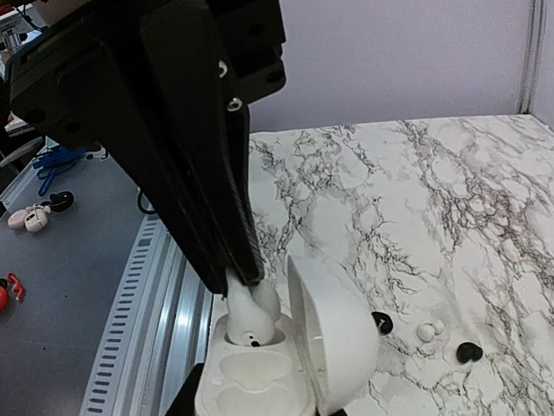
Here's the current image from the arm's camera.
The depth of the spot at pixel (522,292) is 31.9 centimetres.
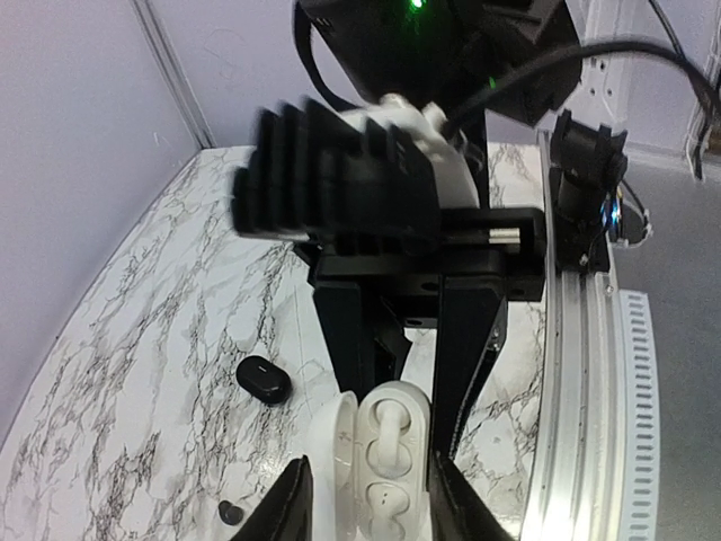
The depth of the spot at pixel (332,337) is 13.6 centimetres.
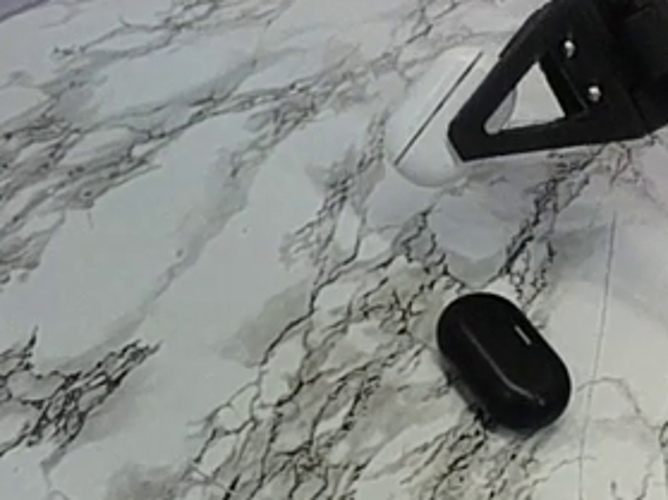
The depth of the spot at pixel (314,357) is 33.8 centimetres.
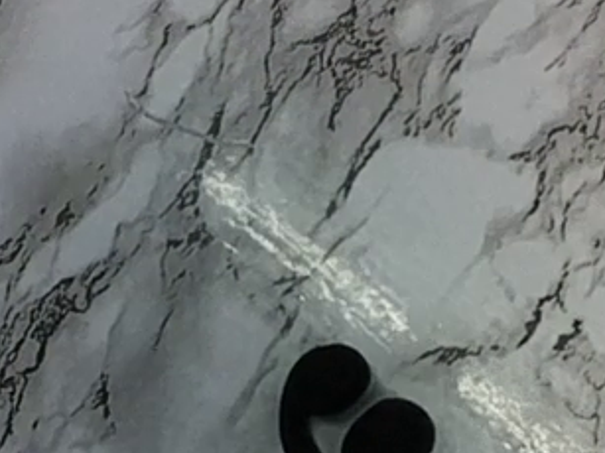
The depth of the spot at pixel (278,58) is 12.8 centimetres.
